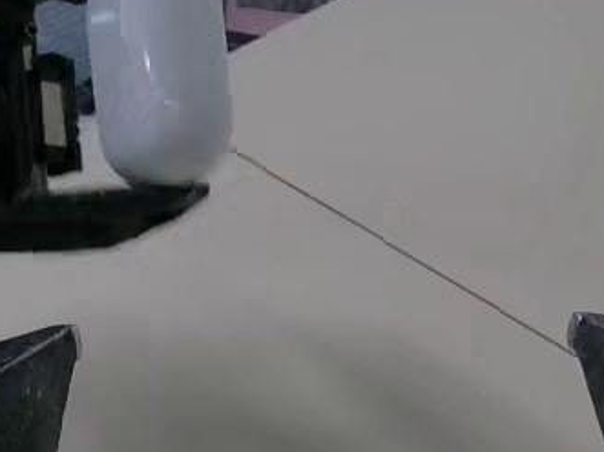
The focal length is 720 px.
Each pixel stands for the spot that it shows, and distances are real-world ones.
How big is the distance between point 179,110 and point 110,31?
2.3cm

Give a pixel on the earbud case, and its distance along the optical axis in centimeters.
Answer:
(159, 55), 14.1 centimeters

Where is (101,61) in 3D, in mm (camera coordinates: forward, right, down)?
(152, -43, -35)

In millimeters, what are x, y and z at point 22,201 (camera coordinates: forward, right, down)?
(184, -73, -6)

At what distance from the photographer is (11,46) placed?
7.92 inches

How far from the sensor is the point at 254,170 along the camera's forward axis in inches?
19.63

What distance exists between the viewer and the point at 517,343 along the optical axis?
0.954ft

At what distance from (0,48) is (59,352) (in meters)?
0.134

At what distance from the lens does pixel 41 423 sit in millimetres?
85

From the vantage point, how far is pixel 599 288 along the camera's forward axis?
303 millimetres

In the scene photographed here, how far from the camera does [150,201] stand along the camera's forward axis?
0.163 m

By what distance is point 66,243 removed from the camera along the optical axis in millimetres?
180

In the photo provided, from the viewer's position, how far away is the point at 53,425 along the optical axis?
0.091 m
